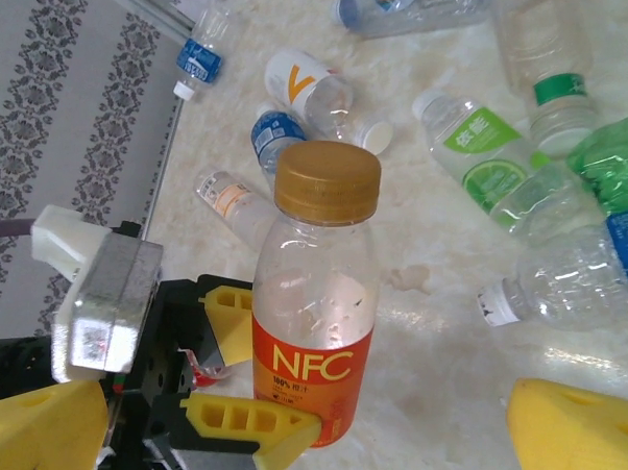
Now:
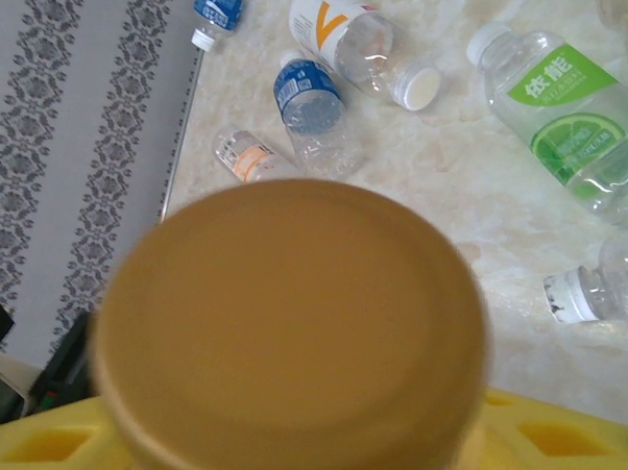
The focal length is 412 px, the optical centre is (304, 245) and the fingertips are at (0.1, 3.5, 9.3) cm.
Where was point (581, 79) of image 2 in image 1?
[495, 134]
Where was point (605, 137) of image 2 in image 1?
[514, 177]
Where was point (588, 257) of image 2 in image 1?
[512, 273]
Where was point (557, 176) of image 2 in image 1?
[483, 208]
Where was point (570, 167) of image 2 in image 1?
[490, 200]
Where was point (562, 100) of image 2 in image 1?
[483, 149]
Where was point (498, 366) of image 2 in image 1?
[447, 367]
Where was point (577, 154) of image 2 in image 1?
[495, 190]
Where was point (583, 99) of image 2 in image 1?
[497, 149]
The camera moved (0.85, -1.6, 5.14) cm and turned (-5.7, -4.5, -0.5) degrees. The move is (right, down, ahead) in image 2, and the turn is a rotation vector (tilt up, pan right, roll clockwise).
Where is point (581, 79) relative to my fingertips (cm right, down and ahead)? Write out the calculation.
Match in image 1: (495, 134)
Lens distortion: small
Without the rotation = (495, 134) rotated by (5.7, 4.5, 0.5) degrees = (544, 85)
Parallax in x = 544 − 581 = -37 px
Pixels from centre = 544 − 304 = 240 px
Depth = (focal length × move right − pixels from centre × move ahead) ÷ parallax = (412 × 0.85 − 240 × 5.14) ÷ (-37) = (350.2 − 1233.6) ÷ (-37) = -883.4 ÷ (-37) = 23.9 cm
Right of the camera ≈ 16.3 cm
Down from the camera ≈ -9.7 cm
Offset = (right, down, depth) − fingertips = (16.3, -9.7, 23.9) − (0.1, 3.5, 9.3) = (16.2, -13.2, 14.6) cm
If I closed now, would that point be between the fingertips? no
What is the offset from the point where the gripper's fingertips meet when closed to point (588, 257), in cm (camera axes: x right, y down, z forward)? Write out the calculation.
Match in image 1: (512, 273)
Lens distortion: small
Without the rotation = (512, 273) rotated by (5.7, 4.5, 0.5) degrees = (554, 234)
Parallax in x = 554 − 588 = -34 px
Pixels from centre = 554 − 304 = 250 px
Depth = (focal length × move right − pixels from centre × move ahead) ÷ parallax = (412 × 0.85 − 250 × 5.14) ÷ (-34) = (350.2 − 1285) ÷ (-34) = -934.8 ÷ (-34) = 27.5 cm
Right of the camera ≈ 19.3 cm
Down from the camera ≈ 0.9 cm
Offset = (right, down, depth) − fingertips = (19.3, 0.9, 27.5) − (0.1, 3.5, 9.3) = (19.2, -2.6, 18.2) cm
If I closed now, would that point be between the fingertips? no
